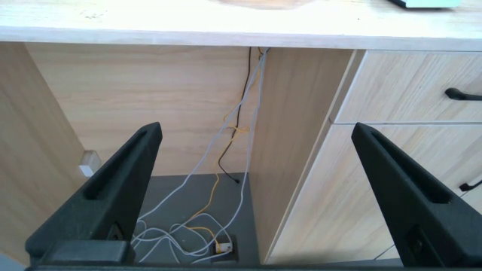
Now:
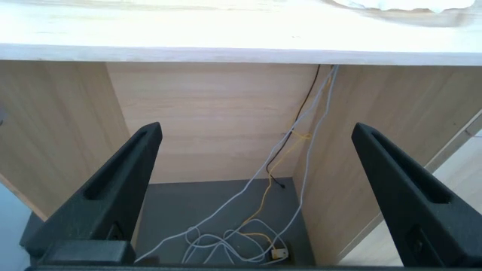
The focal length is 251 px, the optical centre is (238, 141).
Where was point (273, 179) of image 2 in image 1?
[225, 174]
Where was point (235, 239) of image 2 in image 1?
[181, 232]
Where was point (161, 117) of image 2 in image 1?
[101, 110]
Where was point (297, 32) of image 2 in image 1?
[103, 14]
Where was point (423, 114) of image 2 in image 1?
[306, 103]
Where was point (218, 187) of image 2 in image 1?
[171, 181]
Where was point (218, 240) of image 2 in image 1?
[163, 234]
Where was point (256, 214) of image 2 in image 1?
[205, 209]
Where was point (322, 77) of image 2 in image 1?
[254, 68]
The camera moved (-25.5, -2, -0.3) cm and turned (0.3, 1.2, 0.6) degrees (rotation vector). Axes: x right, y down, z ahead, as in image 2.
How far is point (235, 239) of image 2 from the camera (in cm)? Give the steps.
In image 1: (181, 232)
Lens distortion: small
Without the rotation = (181, 232) rotated by (-0.3, -1.2, -0.6) degrees = (176, 235)
Shift in x = 176 - 235 = -59 px
Pixels from centre = 176 - 238 = -62 px
Depth = (focal length * move right - pixels from centre * move ahead) / shift = (251 * (-25.5) - (-62) * (-0.3)) / (-59) = (-6400.5 - 18.6) / (-59) = -6419.1 / (-59) = 108.8 cm
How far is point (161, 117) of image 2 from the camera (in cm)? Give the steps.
In image 1: (101, 110)
Lens distortion: small
Without the rotation = (101, 110) rotated by (-0.3, -1.2, -0.6) degrees = (94, 112)
Shift in x = 94 - 161 = -67 px
Pixels from centre = 94 - 238 = -144 px
Depth = (focal length * move right - pixels from centre * move ahead) / shift = (251 * (-25.5) - (-144) * (-0.3)) / (-67) = (-6400.5 - 43.2) / (-67) = -6443.7 / (-67) = 96.2 cm
